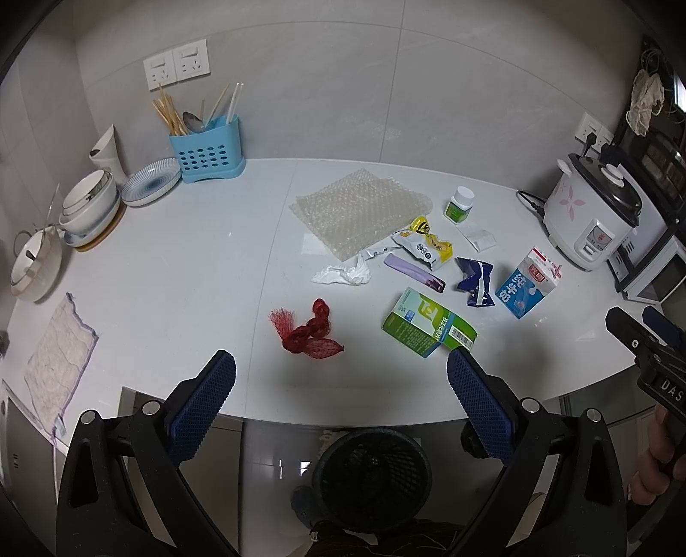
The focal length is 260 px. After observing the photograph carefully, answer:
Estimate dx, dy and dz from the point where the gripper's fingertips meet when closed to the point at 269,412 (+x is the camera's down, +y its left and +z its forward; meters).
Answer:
(0.121, 0.084, 0.147)

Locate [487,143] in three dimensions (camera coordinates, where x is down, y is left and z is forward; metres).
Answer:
(-0.330, -0.353, 0.498)

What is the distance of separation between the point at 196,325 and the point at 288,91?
474mm

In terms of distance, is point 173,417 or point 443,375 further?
point 443,375

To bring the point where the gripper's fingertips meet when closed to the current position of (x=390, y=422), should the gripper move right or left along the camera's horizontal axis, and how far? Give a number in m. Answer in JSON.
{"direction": "right", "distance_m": 0.060}

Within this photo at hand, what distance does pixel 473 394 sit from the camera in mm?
82

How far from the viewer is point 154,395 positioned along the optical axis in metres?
0.268

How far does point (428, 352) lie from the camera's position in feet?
1.041

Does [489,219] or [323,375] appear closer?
[323,375]

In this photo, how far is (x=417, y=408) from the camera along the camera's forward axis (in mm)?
289

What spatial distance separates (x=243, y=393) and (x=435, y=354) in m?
0.255

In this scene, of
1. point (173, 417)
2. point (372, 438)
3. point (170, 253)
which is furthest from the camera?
point (372, 438)

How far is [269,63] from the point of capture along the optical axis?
1.226 ft

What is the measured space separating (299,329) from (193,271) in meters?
0.212

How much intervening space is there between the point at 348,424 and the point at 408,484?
0.483 meters

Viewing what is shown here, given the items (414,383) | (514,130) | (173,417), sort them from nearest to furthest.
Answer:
(173,417)
(414,383)
(514,130)

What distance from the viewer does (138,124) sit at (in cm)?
43.3

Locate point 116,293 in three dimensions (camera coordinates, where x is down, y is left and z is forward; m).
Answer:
(0.022, 0.402, 0.346)

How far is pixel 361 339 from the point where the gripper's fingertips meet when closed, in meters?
0.214

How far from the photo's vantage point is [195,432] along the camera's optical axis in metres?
0.067

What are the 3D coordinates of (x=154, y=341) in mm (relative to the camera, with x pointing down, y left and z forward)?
(88, 274, 311)

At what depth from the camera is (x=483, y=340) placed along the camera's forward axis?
0.345 metres

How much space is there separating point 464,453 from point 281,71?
4.836 feet

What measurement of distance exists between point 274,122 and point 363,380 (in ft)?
1.762

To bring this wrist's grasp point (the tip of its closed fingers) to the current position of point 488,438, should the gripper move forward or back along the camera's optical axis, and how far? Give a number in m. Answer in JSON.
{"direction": "back", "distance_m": 0.064}

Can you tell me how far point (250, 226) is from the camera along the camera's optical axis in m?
0.443

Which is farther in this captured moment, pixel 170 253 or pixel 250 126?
pixel 250 126
